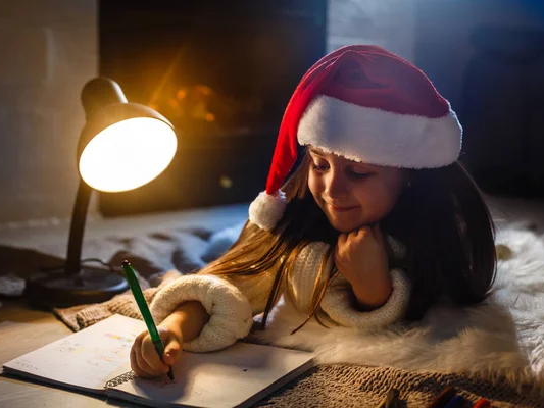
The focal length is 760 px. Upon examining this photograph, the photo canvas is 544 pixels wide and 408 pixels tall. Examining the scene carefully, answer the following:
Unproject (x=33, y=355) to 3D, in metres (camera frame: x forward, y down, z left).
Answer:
(1.05, 0.21, 0.33)

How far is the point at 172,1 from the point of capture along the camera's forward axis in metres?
2.35

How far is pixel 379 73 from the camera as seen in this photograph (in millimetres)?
1009

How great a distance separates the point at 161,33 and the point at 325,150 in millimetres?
1449

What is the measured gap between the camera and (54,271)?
56.6 inches

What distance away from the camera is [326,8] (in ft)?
8.69

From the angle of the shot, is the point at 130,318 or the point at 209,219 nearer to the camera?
the point at 130,318

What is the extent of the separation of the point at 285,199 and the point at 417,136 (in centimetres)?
26

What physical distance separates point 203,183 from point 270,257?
55.1 inches

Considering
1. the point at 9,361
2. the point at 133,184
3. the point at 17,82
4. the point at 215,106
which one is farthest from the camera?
the point at 215,106

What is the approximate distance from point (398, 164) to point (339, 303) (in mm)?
233

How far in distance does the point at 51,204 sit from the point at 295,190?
1274 mm

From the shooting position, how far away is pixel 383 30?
9.26 ft

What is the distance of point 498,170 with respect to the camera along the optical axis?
275 centimetres

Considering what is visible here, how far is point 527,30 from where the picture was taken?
2.71 m

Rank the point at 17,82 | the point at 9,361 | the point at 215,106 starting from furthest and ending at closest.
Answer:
the point at 215,106 → the point at 17,82 → the point at 9,361

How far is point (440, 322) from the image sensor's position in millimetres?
1082

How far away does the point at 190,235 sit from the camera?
1.91 meters

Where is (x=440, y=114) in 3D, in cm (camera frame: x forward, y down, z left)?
(104, -12, -23)

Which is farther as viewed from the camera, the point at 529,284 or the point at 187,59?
the point at 187,59

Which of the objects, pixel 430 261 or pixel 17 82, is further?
pixel 17 82

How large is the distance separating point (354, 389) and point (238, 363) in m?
0.16

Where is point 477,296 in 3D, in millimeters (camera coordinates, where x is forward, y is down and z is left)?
(1153, 139, -309)
